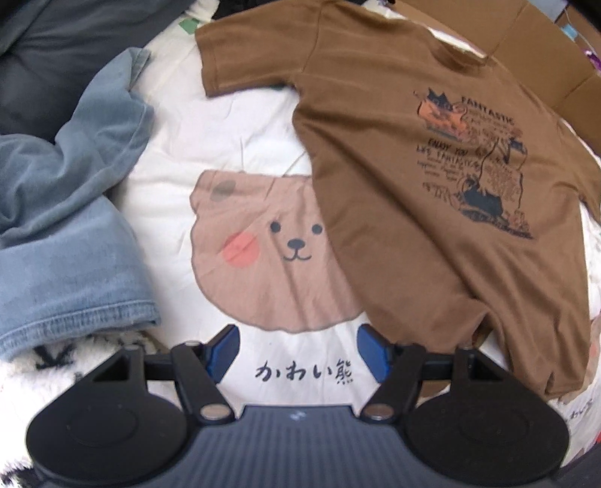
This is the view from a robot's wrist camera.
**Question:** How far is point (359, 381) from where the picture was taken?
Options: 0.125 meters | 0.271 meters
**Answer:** 0.271 meters

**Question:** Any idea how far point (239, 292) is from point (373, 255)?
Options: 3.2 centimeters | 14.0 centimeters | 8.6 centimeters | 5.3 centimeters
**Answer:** 14.0 centimeters

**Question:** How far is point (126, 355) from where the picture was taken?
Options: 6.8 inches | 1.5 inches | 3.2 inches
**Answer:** 3.2 inches

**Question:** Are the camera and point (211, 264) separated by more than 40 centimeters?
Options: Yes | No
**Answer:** No

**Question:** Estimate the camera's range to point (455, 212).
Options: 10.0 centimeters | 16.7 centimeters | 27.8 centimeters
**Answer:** 27.8 centimeters

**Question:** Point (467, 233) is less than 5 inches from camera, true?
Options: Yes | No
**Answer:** No

